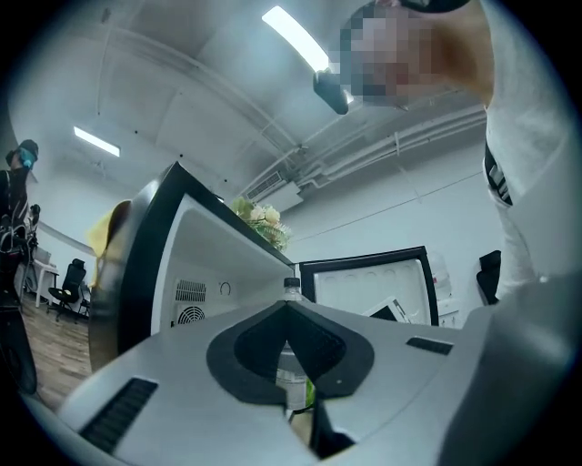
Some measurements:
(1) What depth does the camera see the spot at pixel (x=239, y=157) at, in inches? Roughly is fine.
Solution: Approximately 90 inches
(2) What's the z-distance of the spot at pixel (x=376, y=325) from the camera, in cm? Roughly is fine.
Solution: Approximately 6 centimetres
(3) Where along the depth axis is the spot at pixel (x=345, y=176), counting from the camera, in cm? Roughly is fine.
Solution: Approximately 246 centimetres
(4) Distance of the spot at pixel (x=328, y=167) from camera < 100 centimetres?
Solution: No
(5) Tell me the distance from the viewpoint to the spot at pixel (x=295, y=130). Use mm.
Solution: Approximately 1901 millimetres
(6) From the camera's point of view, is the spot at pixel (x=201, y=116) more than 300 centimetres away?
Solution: No
